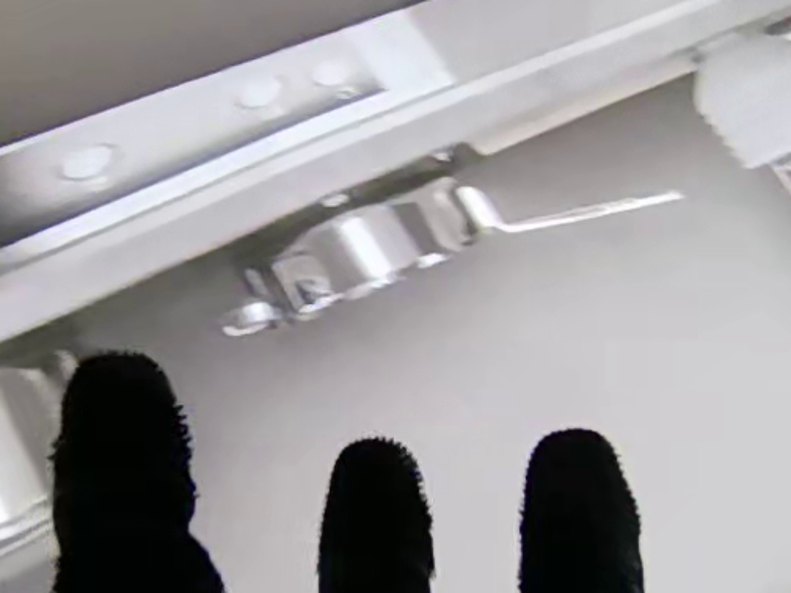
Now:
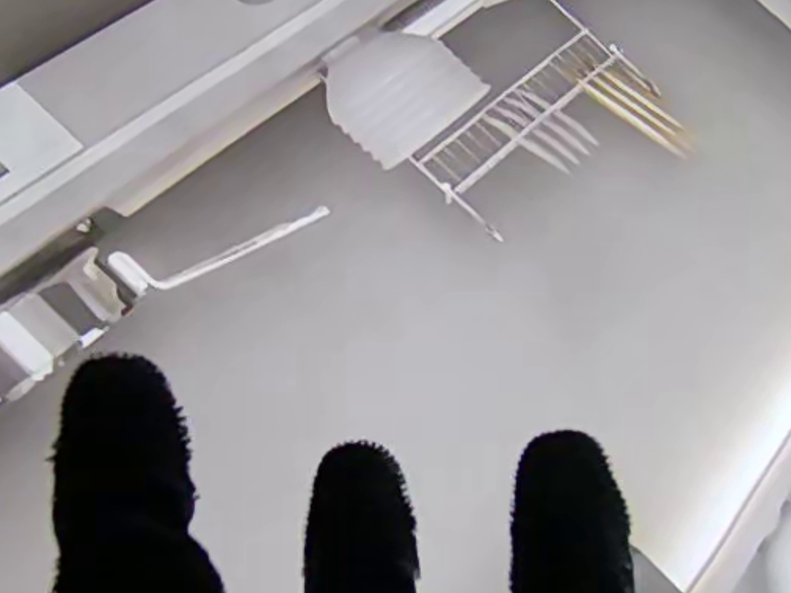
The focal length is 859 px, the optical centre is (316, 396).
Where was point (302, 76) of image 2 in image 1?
[676, 60]
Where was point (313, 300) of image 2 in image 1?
[647, 279]
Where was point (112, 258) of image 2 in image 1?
[463, 191]
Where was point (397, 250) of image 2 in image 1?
[742, 251]
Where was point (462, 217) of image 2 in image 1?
out of view
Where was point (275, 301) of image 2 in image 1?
[610, 271]
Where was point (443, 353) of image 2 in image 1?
[770, 366]
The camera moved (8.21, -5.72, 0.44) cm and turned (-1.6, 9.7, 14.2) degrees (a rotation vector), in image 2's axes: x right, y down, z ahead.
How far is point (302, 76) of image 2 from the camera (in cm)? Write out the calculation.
Same point in image 1: (676, 60)
Lens distortion: small
Without the rotation = (676, 60) rotated by (1.6, -9.7, -14.2) degrees = (429, -10)
Disparity in x = 429 - 302 = 127 px
Pixels from centre = 429 - 316 = 113 px
Depth = (focal length · move right - pixels from centre · move ahead) / disparity = (859 · 8.21 - 113 · 0.44) / 127 = (7052.39 - 49.72) / 127 = 7002.67 / 127 = 55.1 cm
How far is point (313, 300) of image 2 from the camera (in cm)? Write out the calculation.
Same point in image 1: (647, 279)
Lens distortion: small
Without the rotation = (647, 279) rotated by (1.6, -9.7, -14.2) degrees = (452, 203)
Disparity in x = 452 - 313 = 139 px
Pixels from centre = 452 - 316 = 136 px
Depth = (focal length · move right - pixels from centre · move ahead) / disparity = (859 · 8.21 - 136 · 0.44) / 139 = (7052.39 - 59.84) / 139 = 6992.55 / 139 = 50.3 cm
